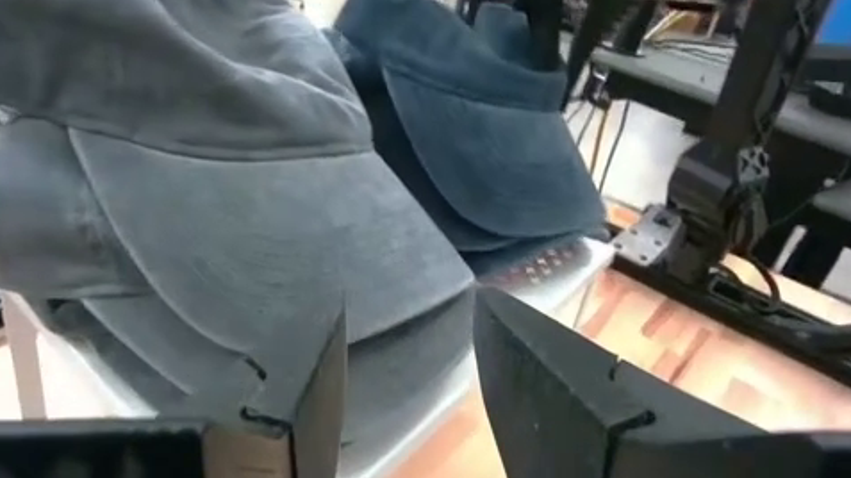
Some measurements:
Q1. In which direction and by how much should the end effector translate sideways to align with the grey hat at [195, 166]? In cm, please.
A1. left: 7.0

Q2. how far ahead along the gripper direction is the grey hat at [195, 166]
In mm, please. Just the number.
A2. 105

